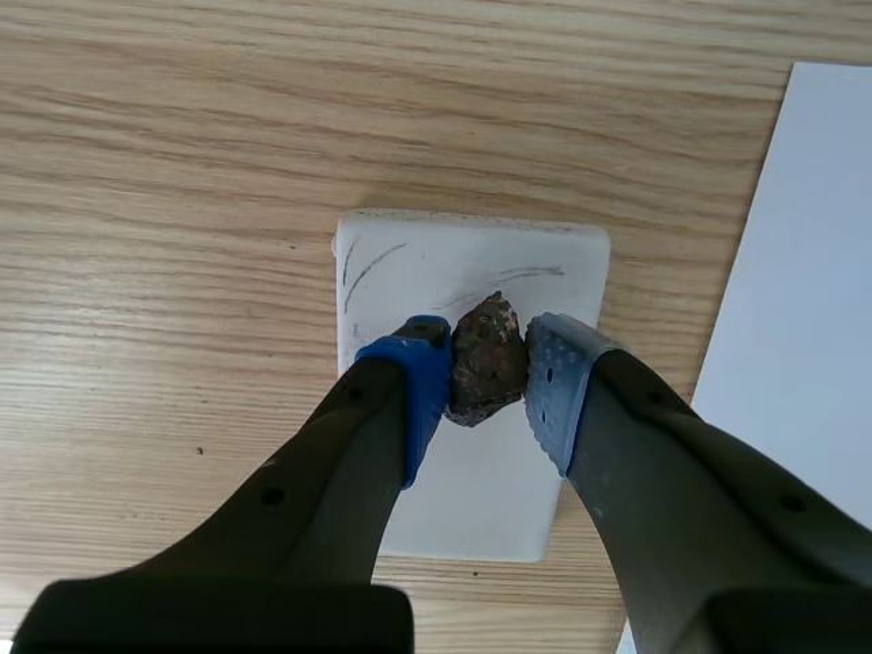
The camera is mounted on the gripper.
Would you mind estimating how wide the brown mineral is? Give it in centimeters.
1.9 centimeters
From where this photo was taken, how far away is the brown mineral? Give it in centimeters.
13.4 centimeters
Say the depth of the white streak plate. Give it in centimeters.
11.9 centimeters
